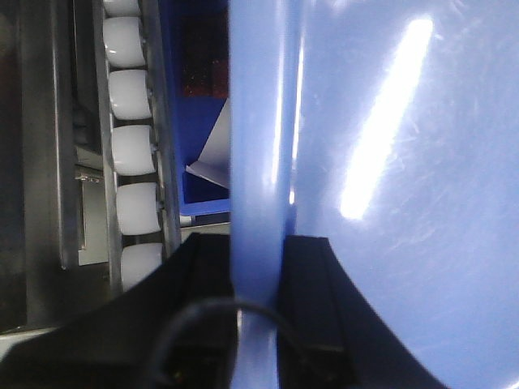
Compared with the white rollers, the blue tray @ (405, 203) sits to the right in the photo.
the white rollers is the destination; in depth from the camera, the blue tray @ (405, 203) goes farther
